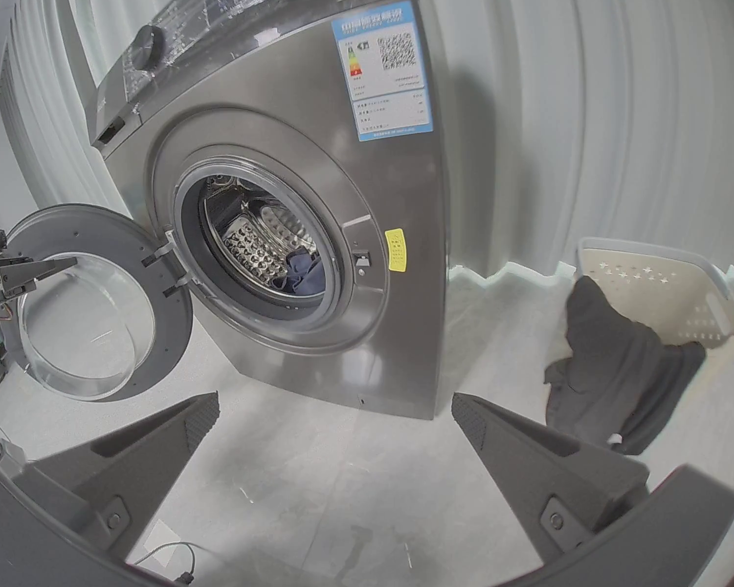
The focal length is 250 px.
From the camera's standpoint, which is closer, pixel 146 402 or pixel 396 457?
pixel 396 457

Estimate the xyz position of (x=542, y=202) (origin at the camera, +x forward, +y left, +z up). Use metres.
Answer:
(0.730, -0.587, 0.284)

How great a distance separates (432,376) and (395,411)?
0.642 ft

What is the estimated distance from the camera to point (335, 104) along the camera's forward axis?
190mm

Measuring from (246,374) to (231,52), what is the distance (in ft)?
2.61

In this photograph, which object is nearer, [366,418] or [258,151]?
[258,151]

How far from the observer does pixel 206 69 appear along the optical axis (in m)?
0.17

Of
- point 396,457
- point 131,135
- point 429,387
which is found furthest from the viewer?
point 396,457

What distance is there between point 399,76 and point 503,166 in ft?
2.13

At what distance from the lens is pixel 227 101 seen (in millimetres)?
200

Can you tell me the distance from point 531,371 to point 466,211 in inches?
20.92

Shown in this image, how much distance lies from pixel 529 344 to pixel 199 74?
3.042 feet

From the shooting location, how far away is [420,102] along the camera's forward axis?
176mm

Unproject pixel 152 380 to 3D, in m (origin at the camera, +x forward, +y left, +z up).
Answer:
(0.460, 0.495, -0.222)

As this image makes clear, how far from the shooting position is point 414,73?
0.16 m

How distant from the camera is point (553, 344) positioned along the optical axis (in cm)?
67.2

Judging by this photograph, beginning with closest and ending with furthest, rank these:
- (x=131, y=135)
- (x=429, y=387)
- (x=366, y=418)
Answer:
(x=131, y=135)
(x=429, y=387)
(x=366, y=418)

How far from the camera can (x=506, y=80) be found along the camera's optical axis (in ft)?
1.66

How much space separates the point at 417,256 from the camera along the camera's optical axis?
0.932 feet

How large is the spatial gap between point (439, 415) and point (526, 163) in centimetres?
78.2

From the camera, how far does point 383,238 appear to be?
0.28 meters

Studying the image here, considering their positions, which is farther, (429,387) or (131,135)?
(429,387)

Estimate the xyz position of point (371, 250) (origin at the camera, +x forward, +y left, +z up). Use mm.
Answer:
(302, -6, 52)
